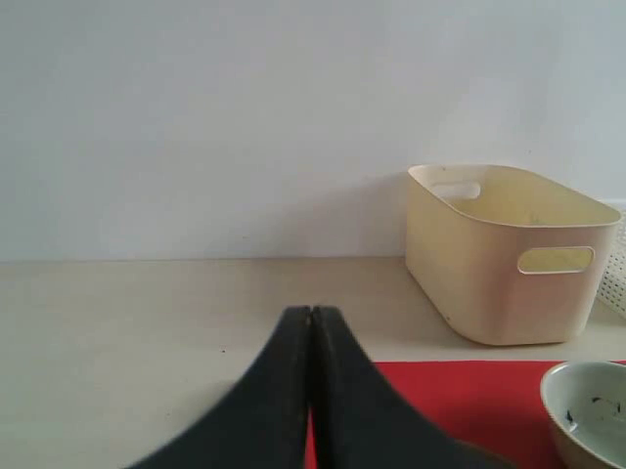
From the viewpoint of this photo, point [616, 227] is 458 millimeters away.
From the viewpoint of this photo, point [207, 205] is 660 millimeters away.
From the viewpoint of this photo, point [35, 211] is 645 millimeters away.
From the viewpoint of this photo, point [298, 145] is 638 millimeters away.
